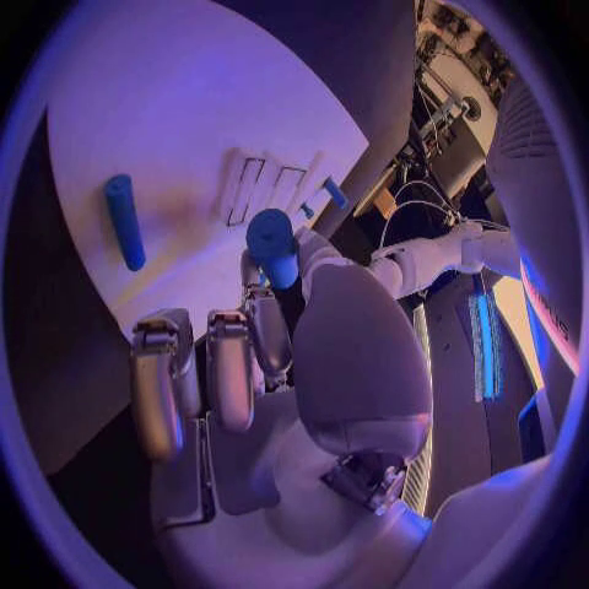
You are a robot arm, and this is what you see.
Prompt: How far is point (x=349, y=124) from me, looking through this camera, in centimeters? Tell me briefly.
Response: Depth: 16.4cm.

Prompt: distance from camera to point (x=194, y=216), in centimeters? Tell me briefly.
Response: Somewhere near 11.3cm.

Prompt: Which is further off, point (x=322, y=129) or point (x=234, y=113)? Answer in a sentence.
Response: That would be point (x=322, y=129).

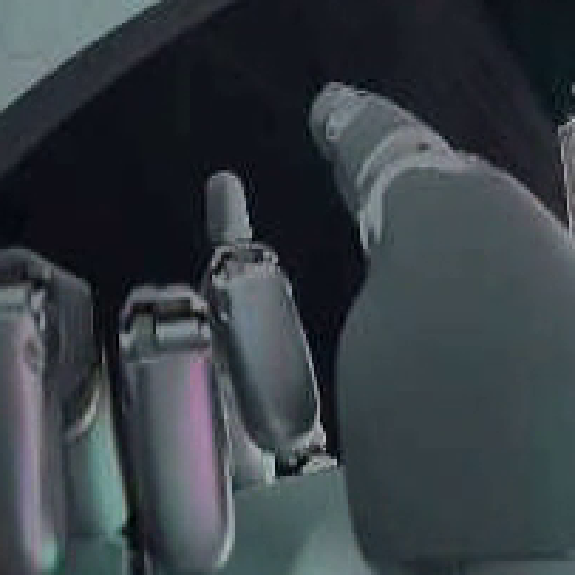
Prompt: How far is point (x=7, y=92) from me, looking through this camera, in centimeters? Tell me briefly.
Response: Depth: 18.5cm.

Prompt: distance from camera to point (x=573, y=151), in centimeters? Tell me briefly.
Response: Somewhere near 217.0cm.

Prompt: Which is further off, point (x=69, y=49) or point (x=134, y=35)? Answer in a sentence.
Response: That would be point (x=134, y=35).

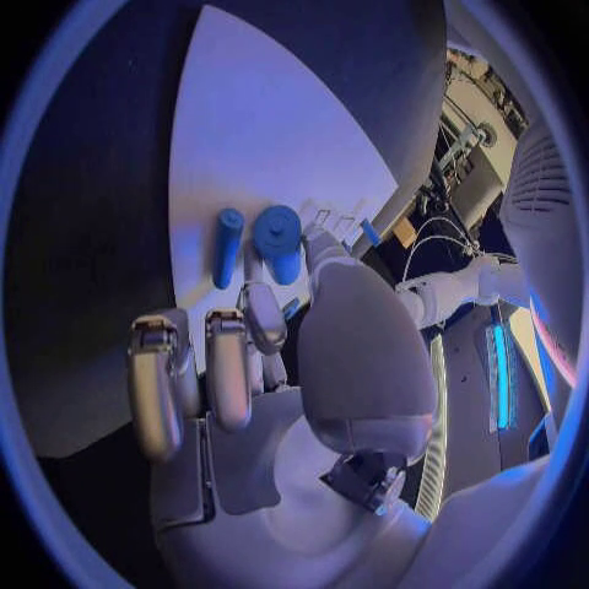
Prompt: How far is the thinner blue peg near (x=226, y=246) from me, looking through this camera, in centimeters? Tell me briefly.
Response: Depth: 8.9cm.

Prompt: distance from camera to point (x=230, y=295), in centimeters? Tell me briefly.
Response: Somewhere near 16.5cm.

Prompt: Which is further off, the thick blue cylinder near (x=277, y=241) or point (x=190, y=223)? Answer in a sentence.
Response: That would be the thick blue cylinder near (x=277, y=241).

